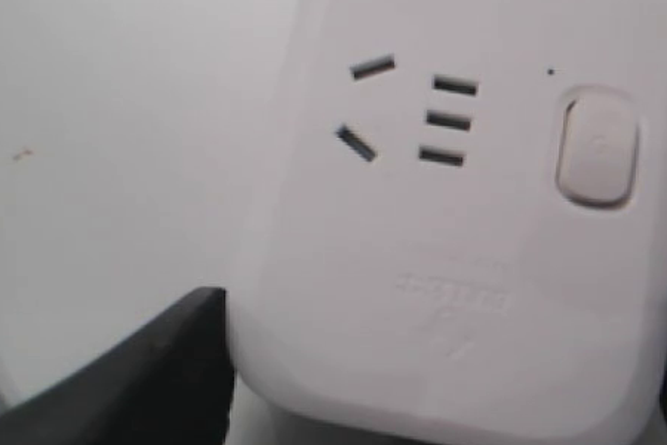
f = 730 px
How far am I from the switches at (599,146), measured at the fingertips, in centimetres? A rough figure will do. Approx. 4 cm
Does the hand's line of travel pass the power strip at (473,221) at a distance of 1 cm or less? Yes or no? No
